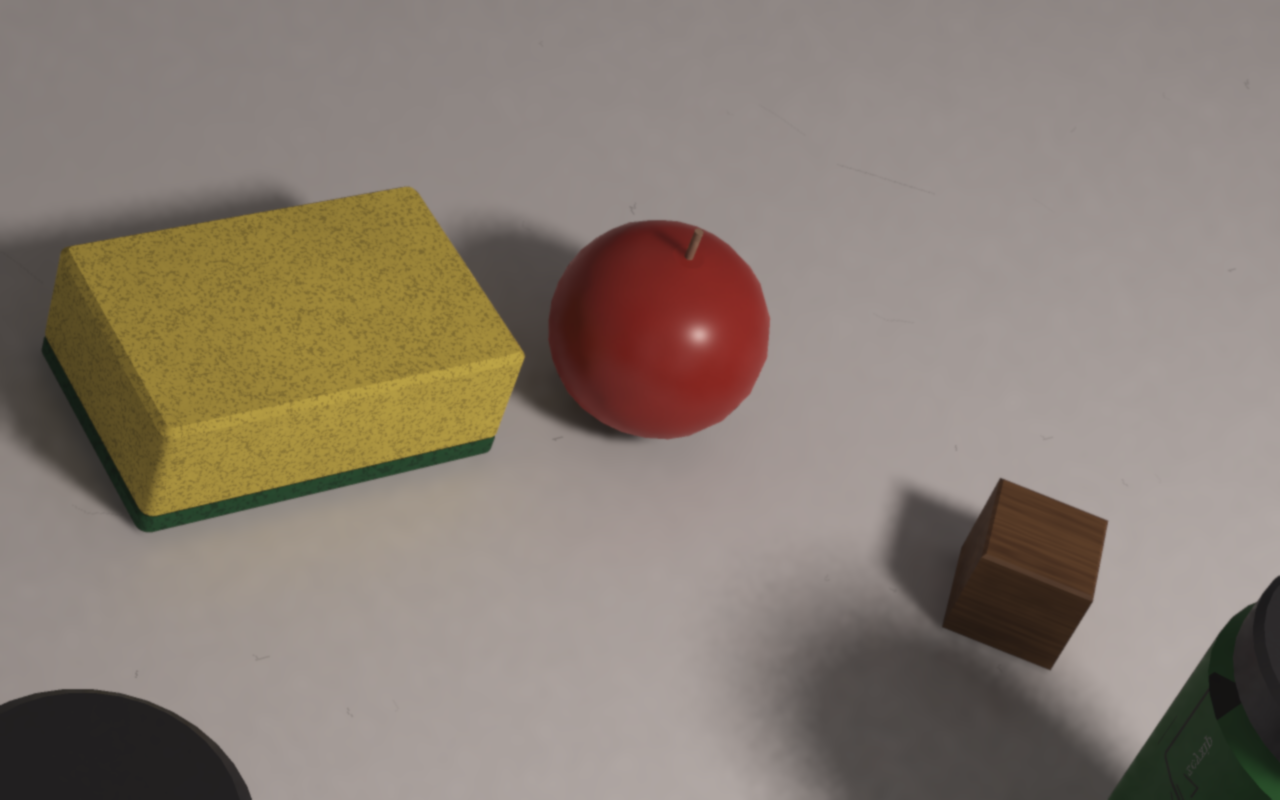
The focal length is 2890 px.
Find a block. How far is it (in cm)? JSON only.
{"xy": [1026, 574], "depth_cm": 81.0}
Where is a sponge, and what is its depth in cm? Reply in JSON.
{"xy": [277, 355], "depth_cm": 77.4}
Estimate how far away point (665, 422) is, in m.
0.82
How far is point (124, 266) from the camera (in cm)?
78.1
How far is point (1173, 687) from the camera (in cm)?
84.3
